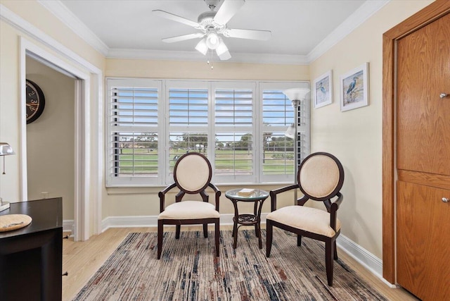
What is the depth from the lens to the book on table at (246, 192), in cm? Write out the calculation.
Edges: (238, 192), (253, 192)
True size parallel to the image plane ≈ 17.9 cm
Apparent size = 253 - 238 = 15 px
Focal length ≈ 230 px
Depth = focal length × true size / apparent size = 230 × 17.9 / 15 = 274.5 cm
